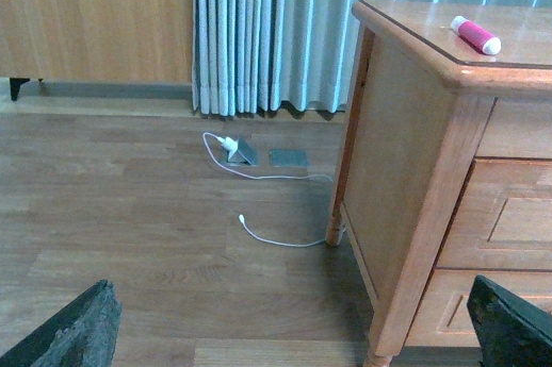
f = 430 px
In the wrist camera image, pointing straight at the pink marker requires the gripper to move up.
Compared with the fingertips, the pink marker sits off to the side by 22.2 cm to the right.
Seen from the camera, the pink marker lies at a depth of 41.9 cm.
